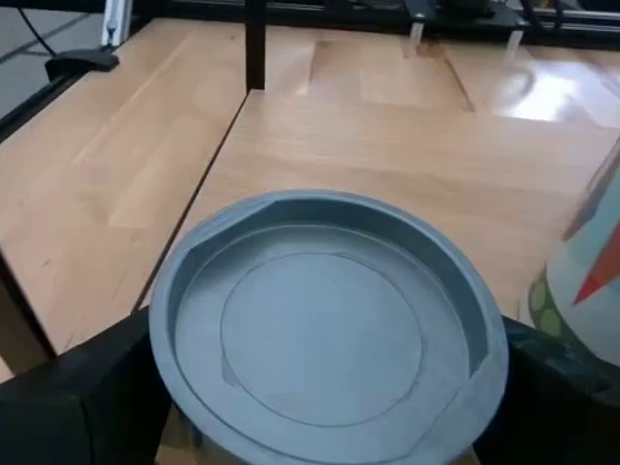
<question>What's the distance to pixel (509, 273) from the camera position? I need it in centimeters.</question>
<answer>14.8</answer>
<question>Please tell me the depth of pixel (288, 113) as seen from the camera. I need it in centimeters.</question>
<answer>22.2</answer>
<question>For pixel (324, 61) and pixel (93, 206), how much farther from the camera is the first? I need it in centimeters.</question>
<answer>19.5</answer>
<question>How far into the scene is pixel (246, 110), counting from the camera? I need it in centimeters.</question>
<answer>22.1</answer>
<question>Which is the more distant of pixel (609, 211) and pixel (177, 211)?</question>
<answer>pixel (177, 211)</answer>
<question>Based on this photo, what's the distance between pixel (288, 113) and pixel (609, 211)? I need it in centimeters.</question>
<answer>15.8</answer>
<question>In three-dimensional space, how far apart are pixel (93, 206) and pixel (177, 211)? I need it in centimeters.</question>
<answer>4.6</answer>
